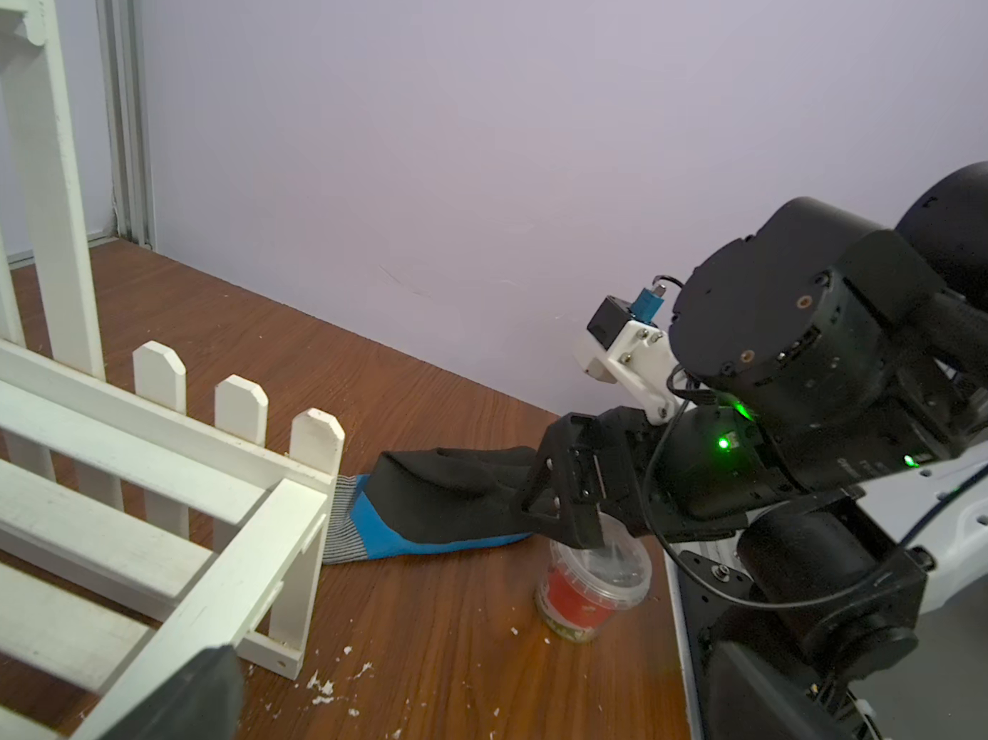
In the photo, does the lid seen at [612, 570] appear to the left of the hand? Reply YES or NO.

NO

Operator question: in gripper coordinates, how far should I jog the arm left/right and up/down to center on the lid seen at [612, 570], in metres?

You'd move 0.102 m right and 0.159 m down.

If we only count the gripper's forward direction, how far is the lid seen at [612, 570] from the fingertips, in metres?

Around 0.171 m to go.

